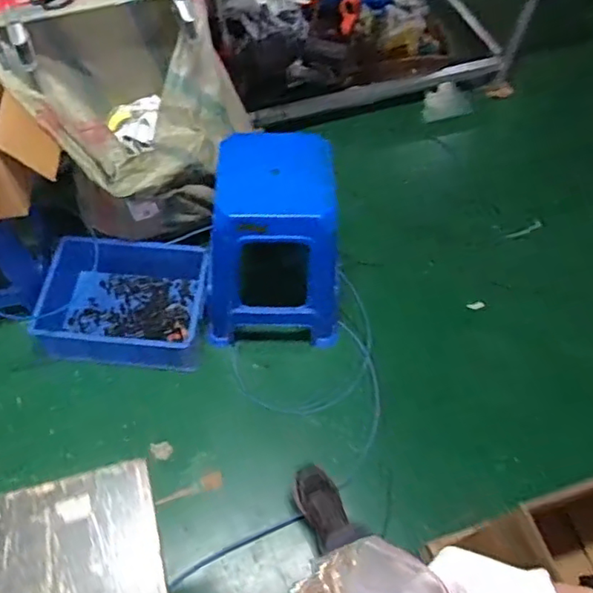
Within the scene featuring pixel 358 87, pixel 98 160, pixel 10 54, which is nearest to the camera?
pixel 10 54

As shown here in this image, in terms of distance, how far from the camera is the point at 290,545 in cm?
155.5

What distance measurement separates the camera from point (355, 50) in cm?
247.3

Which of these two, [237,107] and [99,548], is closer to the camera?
[99,548]

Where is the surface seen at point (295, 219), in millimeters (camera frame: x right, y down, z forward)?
(-3, -193, 1461)

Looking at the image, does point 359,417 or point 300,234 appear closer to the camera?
point 300,234

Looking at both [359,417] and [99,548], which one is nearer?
[99,548]

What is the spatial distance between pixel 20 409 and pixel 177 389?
45.7 centimetres

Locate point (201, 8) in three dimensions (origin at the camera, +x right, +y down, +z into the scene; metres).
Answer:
(-0.256, -0.772, 1.554)

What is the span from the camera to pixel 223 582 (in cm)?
146.4

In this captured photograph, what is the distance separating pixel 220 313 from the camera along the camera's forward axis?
1.799 metres

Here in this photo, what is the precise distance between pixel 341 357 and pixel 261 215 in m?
0.556

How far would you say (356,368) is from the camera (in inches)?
69.85

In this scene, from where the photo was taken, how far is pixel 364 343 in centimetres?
187.5

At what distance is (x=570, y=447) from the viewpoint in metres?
1.830

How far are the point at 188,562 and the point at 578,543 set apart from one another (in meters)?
1.003

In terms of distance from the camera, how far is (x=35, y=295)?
1.710m

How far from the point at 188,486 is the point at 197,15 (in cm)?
127.5

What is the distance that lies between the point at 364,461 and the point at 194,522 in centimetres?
49.2

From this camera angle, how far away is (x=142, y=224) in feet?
5.751

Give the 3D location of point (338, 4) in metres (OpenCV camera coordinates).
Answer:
(0.175, -1.241, 2.500)

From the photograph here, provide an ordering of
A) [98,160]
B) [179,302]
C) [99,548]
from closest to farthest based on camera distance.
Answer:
[99,548]
[98,160]
[179,302]

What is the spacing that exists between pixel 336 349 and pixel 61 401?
0.832m
